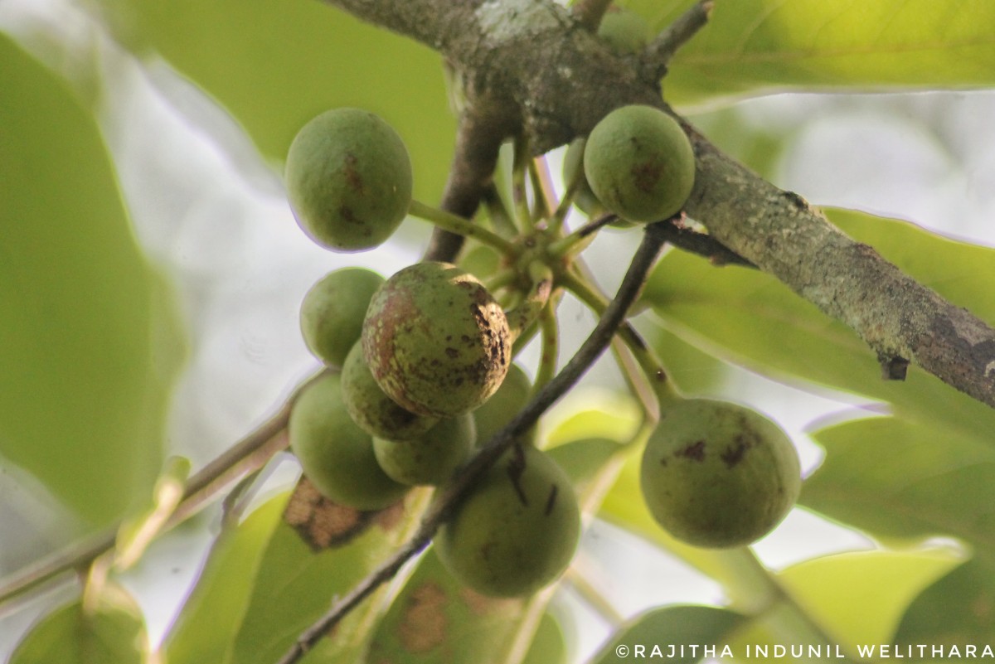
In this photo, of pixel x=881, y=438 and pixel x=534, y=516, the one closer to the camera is pixel x=534, y=516.
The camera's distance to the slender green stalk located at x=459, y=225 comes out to 23.9 centimetres.
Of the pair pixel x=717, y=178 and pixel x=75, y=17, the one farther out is pixel x=75, y=17.
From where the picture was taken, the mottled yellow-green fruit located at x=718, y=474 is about 23.7 centimetres away.
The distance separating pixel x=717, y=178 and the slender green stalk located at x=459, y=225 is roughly 4.8 centimetres.
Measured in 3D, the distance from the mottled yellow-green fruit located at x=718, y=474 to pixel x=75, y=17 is 19.1 centimetres.
